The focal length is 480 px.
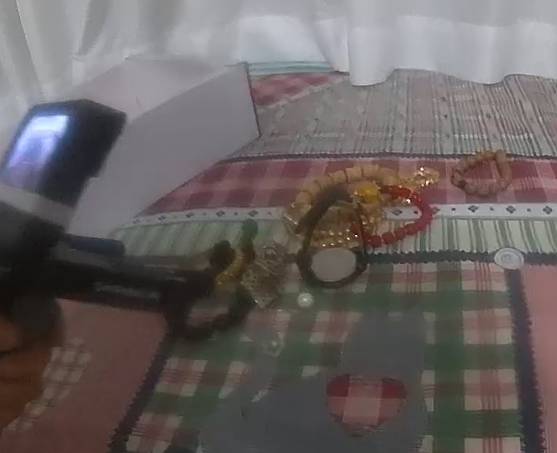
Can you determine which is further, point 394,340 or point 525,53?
point 525,53

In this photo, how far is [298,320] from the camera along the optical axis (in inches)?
12.70

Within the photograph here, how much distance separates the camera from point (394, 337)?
0.957ft

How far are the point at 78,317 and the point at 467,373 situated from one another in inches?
12.41

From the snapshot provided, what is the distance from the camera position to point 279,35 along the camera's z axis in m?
0.771

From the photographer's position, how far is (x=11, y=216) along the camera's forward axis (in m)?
0.213

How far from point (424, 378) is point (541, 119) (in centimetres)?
40.2

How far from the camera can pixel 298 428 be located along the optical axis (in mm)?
252

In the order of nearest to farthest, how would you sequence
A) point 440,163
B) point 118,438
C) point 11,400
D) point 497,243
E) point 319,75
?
point 11,400, point 118,438, point 497,243, point 440,163, point 319,75

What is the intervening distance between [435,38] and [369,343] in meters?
0.519

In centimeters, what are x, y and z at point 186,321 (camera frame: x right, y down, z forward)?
(-7.1, 6.9, 34.6)

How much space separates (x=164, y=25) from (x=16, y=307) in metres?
0.732

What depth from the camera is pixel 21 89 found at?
91.6 cm

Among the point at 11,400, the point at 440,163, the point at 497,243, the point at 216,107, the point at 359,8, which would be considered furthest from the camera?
the point at 359,8

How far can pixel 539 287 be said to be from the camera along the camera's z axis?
11.56 inches

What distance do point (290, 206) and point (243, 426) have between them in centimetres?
22.3

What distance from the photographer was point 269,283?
1.177 ft

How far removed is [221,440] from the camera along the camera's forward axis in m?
0.254

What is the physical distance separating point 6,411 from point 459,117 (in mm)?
534

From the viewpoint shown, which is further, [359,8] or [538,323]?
[359,8]

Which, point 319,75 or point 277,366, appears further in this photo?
point 319,75

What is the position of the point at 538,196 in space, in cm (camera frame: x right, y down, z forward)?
(23.0, -3.5, 38.0)

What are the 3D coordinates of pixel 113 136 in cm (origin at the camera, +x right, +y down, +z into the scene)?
(-8.8, -4.9, 23.7)
